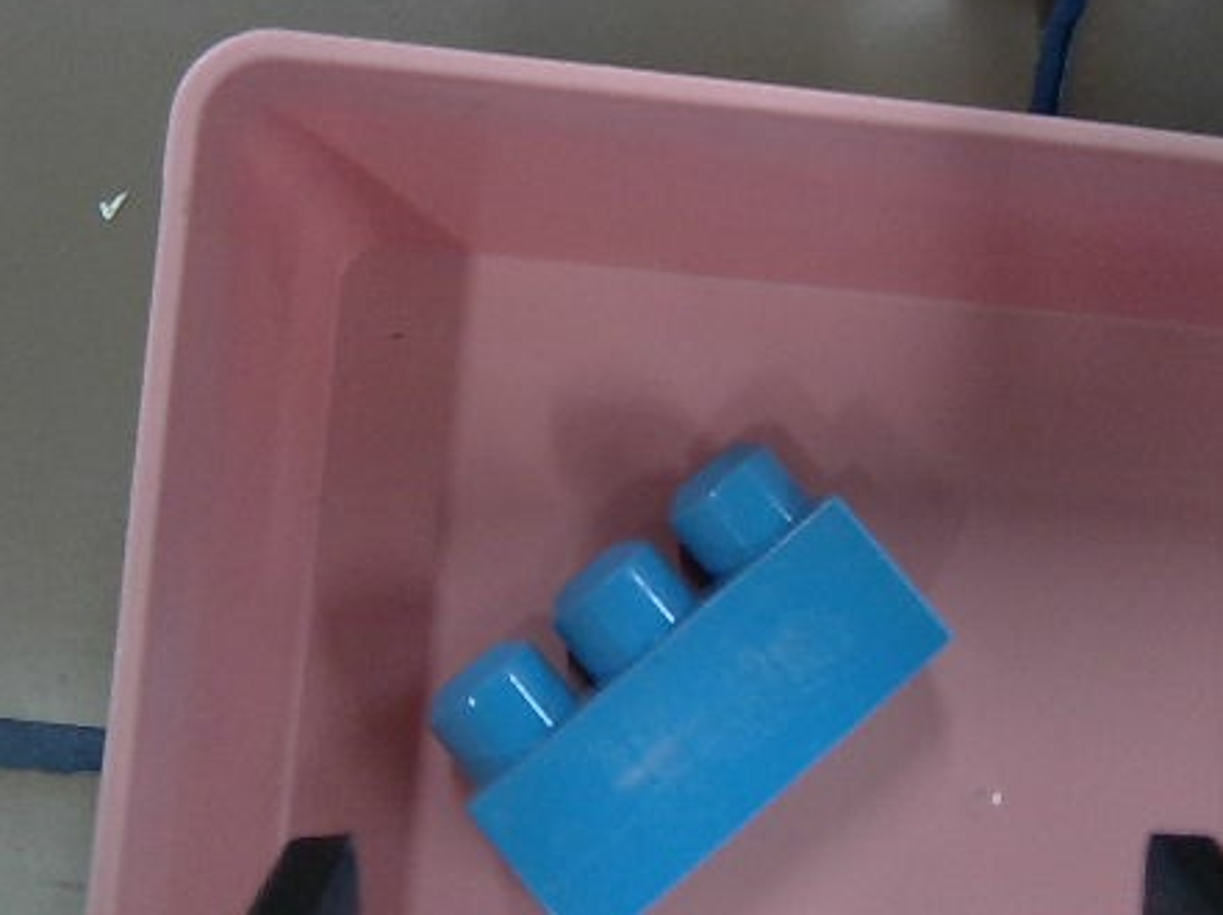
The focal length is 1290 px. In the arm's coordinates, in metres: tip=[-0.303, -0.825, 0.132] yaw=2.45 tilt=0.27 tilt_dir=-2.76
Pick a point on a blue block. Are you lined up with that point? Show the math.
Blue block: at (686, 716)
Spot straight below the gripper: (672, 744)
Error right in the picture ≈ 0.003 m
Error up in the picture ≈ 0.005 m
Picture right, in the arm's axes = (cos(yaw), sin(yaw)) = (cos(2.45), sin(2.45)) = (-0.770, 0.638)
Picture up, in the arm's axes = (-sin(yaw), cos(yaw)) = (-0.638, -0.770)
Move = error right × picture right + error up × picture up = 0.003 × (-0.770, 0.638) + 0.005 × (-0.638, -0.770) = (-0.005, -0.002) m
New position = tip + move = (-0.303, -0.825) + (-0.005, -0.002) = (-0.308, -0.827) m
Length of the move = √((-0.005)² + (-0.002)²) = 0.005 m
Lined up (within 0.02 m)? 0.005 < 0.02, so yes
